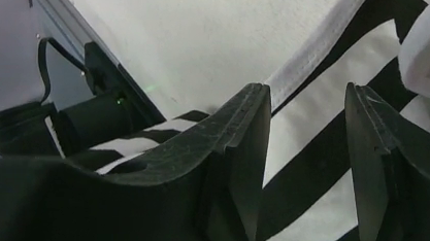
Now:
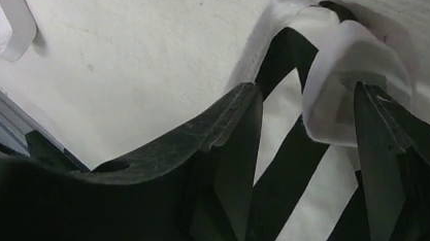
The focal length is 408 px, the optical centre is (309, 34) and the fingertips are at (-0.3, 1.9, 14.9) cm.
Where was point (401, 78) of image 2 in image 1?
out of view
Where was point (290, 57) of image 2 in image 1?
[387, 8]
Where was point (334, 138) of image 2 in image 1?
[423, 91]
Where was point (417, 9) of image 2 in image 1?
out of view
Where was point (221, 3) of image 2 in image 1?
out of view
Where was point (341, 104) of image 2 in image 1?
out of view
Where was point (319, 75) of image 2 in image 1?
[428, 29]
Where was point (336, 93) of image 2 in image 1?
out of view
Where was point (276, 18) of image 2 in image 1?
out of view
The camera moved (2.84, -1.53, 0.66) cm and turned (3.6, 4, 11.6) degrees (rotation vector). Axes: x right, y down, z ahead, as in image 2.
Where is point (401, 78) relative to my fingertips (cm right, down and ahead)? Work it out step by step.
In image 1: out of view, so can't triangulate
Estimated depth ≈ 15.4 cm
Right of the camera = (x − centre x) × depth ÷ focal length = (401 − 309) × 15.4 ÷ 408 = 3.5 cm
Down from the camera = (y − centre y) × depth ÷ focal length = (78 − 34) × 15.4 ÷ 408 = 1.7 cm
Offset = (right, down, depth) − fingertips = (3.5, 1.7, 15.4) − (-0.3, 1.9, 14.9) = (3.8, -0.2, 0.5) cm
Would the fingertips close on that exact spot? maybe
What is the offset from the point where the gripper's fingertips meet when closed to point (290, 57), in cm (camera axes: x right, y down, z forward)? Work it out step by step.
In image 1: (387, 8)
Lens distortion: small
With the camera's turn undone = (387, 8) rotated by (-3.6, -4, -11.6) degrees = (354, 22)
Shift in x = 354 − 290 = 64 px
Pixels from centre = 354 − 309 = 45 px
Depth = (focal length × move right − pixels from centre × move ahead) ÷ shift = (408 × 2.84 − 45 × 0.66) ÷ 64 = (1158.72 − 29.7) ÷ 64 = 1129.02 ÷ 64 = 17.6 cm
Right of the camera = (x − centre x) × depth ÷ focal length = (290 − 309) × 17.6 ÷ 408 = -0.8 cm
Down from the camera = (y − centre y) × depth ÷ focal length = (57 − 34) × 17.6 ÷ 408 = 1.0 cm
Offset = (right, down, depth) − fingertips = (-0.8, 1.0, 17.6) − (-0.3, 1.9, 14.9) = (-0.5, -0.9, 2.7) cm
Would the fingertips close on that exact spot? no
